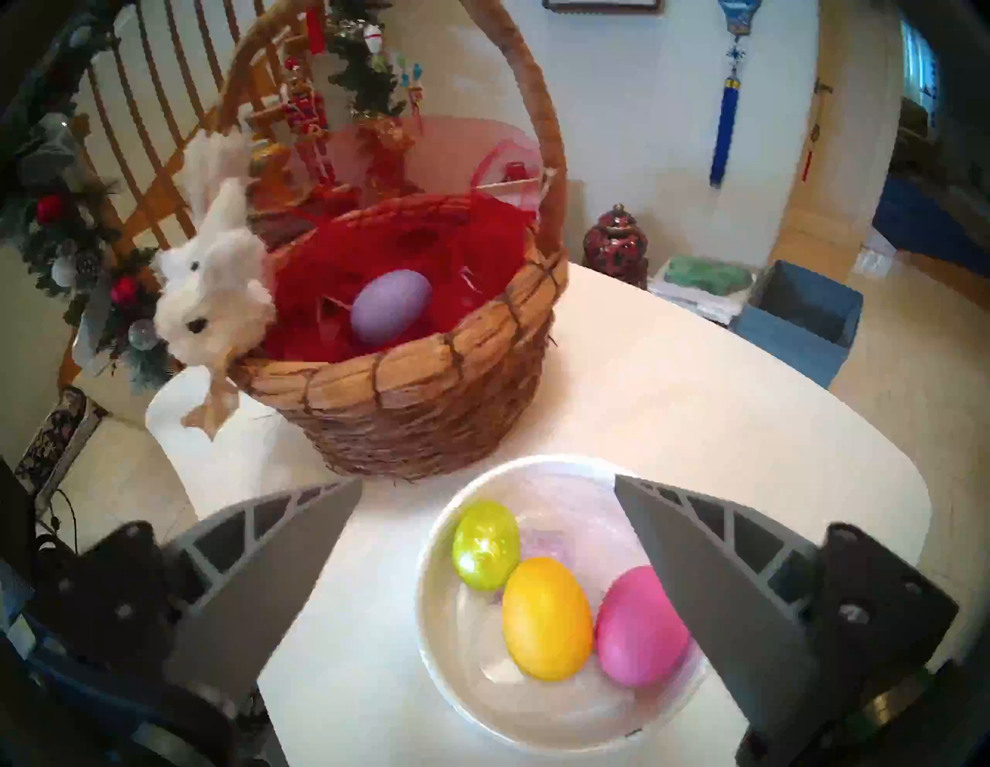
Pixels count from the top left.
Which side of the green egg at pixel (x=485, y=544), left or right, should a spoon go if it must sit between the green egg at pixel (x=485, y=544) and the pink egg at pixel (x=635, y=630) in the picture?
right
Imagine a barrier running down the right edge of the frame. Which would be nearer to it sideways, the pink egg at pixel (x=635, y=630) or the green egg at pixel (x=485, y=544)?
the pink egg
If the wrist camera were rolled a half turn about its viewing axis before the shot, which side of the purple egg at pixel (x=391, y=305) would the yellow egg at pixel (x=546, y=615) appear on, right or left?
left
